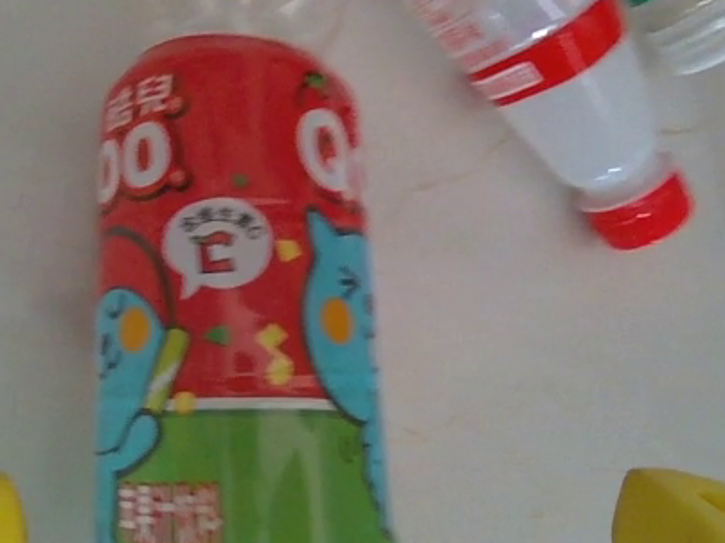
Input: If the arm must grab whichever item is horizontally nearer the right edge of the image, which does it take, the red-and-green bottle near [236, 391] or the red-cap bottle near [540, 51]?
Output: The red-cap bottle.
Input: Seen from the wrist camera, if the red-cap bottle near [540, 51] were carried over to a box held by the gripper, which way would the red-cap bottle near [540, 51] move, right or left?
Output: Left.
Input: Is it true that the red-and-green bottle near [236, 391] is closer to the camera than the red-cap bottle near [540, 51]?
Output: Yes.
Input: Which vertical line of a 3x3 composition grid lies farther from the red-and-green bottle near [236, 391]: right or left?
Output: Right.
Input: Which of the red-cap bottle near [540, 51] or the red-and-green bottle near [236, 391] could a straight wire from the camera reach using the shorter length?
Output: The red-and-green bottle.
